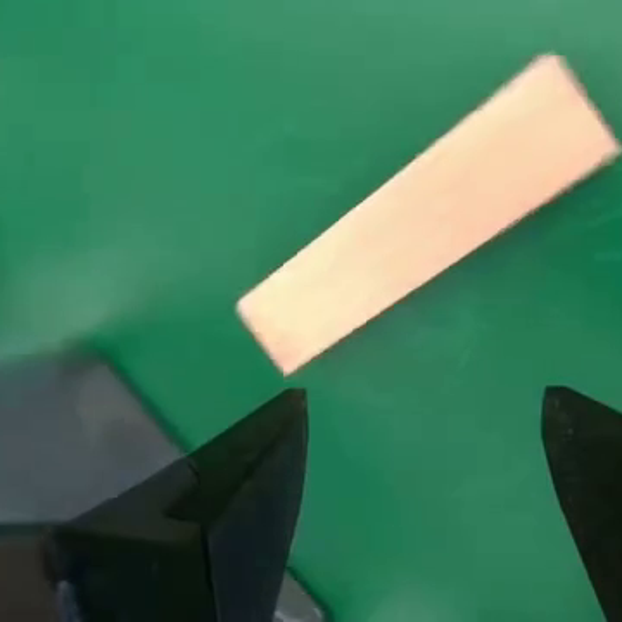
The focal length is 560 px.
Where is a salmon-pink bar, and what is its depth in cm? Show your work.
Location: (427, 213)
Endpoints: (249, 329), (588, 100)
Apparent span = √((588 − 249)² + (329 − 100)²) = 409 px
Real span ≈ 11.3 cm
Depth = focal length × real span / apparent span = 560 × 11.3 / 409 = 15.5 cm
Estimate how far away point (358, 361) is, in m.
0.184
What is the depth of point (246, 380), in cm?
20.3
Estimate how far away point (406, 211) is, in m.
0.144
